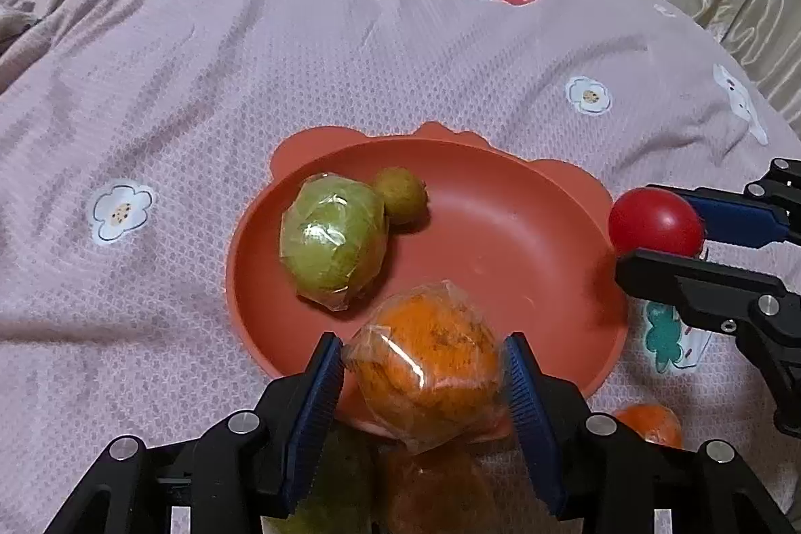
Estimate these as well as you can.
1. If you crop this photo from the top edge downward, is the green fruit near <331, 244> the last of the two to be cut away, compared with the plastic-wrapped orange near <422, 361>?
No.
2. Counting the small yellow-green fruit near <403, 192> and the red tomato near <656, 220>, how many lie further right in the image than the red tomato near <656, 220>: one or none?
None.
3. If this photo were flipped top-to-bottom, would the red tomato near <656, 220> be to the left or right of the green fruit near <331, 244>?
Right.
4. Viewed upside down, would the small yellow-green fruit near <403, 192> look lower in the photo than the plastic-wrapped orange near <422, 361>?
Yes.
